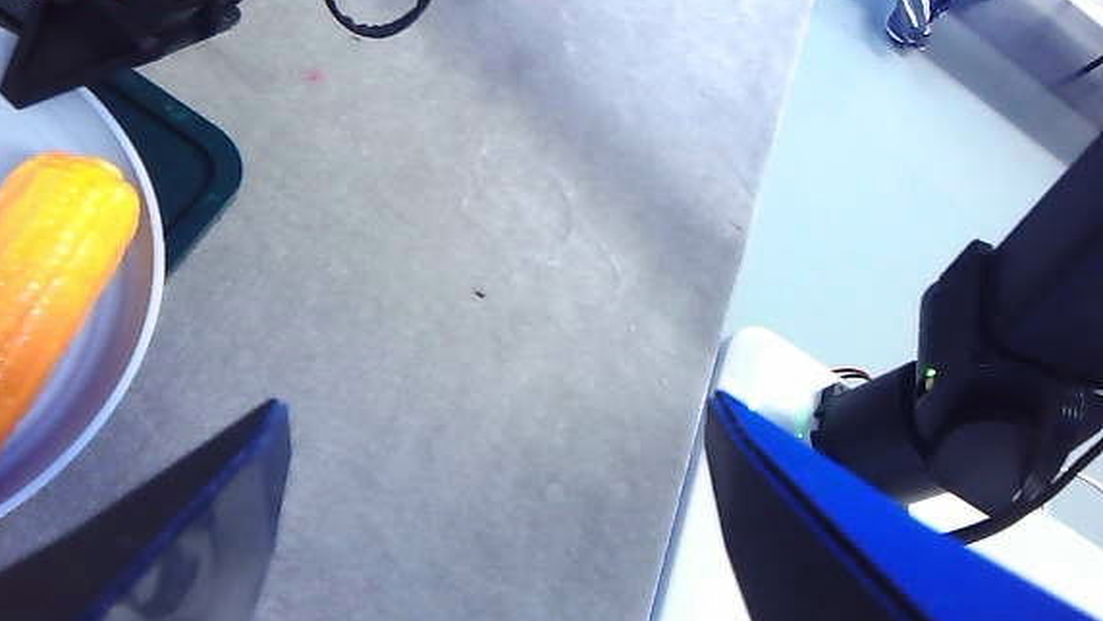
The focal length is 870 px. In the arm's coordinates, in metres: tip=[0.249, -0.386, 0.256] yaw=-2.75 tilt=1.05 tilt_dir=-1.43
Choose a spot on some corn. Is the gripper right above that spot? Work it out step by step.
Corn: at (4, 305)
Spot straight below the gripper: below the image
Gap right in the image: about -0.097 m
Gap up in the image: about 0.092 m
Image right, in the arm's axes = (cos(yaw), sin(yaw)) = (cos(-2.75), sin(-2.75)) = (-0.924, -0.382)
Image up, in the arm's axes = (-sin(yaw), cos(yaw)) = (0.382, -0.924)
Move = gap right * image right + gap up * image up = -0.097 * (-0.924, -0.382) + 0.092 * (0.382, -0.924) = (0.125, -0.048) m
New position = tip + move = (0.249, -0.386) + (0.125, -0.048) = (0.374, -0.434) m
Length of the move = sqrt(0.125^2 + (-0.048)^2) = 0.134 m
Lined up (within 0.02 m)? 0.134 >= 0.02, so no
